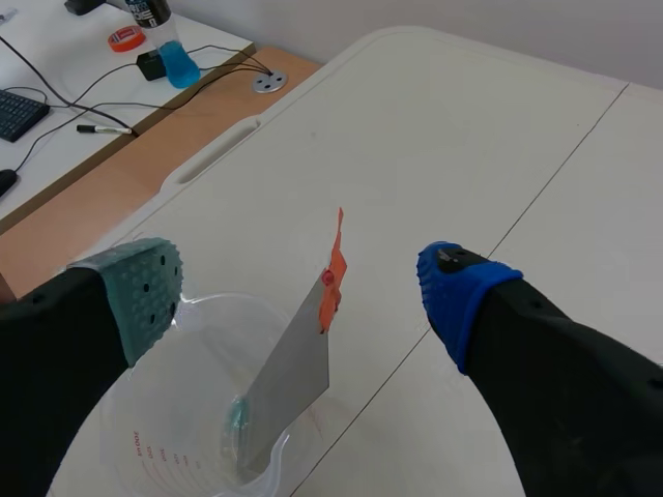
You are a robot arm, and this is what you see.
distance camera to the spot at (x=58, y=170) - 30.4 inches
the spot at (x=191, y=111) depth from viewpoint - 32.6 inches
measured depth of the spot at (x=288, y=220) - 13.6 inches
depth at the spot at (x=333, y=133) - 15.5 inches
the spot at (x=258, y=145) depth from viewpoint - 15.8 inches
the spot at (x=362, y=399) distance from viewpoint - 10.0 inches
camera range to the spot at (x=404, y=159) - 14.2 inches
